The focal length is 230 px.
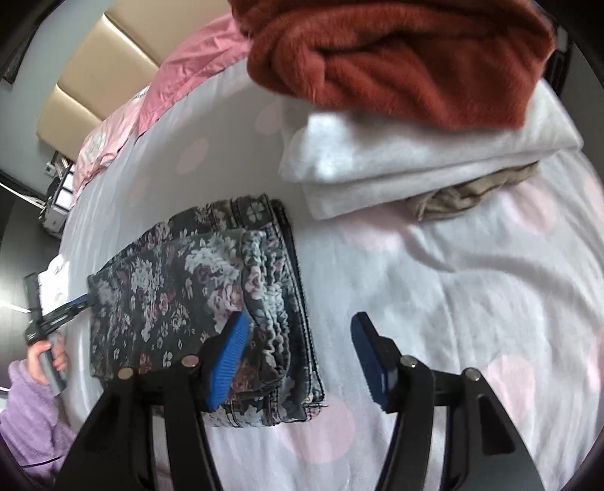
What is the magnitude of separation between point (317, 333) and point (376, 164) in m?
0.129

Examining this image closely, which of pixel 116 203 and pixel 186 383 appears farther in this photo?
pixel 116 203

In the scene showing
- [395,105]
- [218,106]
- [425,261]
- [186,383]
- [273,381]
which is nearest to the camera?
[186,383]

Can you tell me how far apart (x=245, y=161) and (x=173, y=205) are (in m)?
0.128

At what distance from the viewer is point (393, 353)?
0.080 meters

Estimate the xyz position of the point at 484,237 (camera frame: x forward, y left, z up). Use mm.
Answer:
(139, -144, 16)

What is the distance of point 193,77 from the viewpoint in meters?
0.425

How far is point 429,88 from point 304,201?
142 millimetres

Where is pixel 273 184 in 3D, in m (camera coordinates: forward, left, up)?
(0.227, 0.027, 0.074)

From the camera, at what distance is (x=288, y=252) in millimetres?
191

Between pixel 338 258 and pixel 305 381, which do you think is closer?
pixel 305 381

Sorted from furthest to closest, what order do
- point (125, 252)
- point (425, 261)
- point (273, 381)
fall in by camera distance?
point (125, 252) → point (425, 261) → point (273, 381)

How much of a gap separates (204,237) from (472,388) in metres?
0.205

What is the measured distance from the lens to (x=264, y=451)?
0.153 metres

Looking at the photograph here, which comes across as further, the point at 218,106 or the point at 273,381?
the point at 218,106

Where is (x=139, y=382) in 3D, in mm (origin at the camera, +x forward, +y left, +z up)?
(62, 60, -46)

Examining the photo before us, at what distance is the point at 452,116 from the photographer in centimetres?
10.0

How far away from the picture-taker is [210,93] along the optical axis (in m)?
0.378

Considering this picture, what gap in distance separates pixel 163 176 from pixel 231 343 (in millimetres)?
366

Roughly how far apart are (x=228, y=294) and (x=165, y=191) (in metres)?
0.264

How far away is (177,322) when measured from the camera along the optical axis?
0.611ft

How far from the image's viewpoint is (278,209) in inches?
8.14

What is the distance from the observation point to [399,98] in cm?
10.4
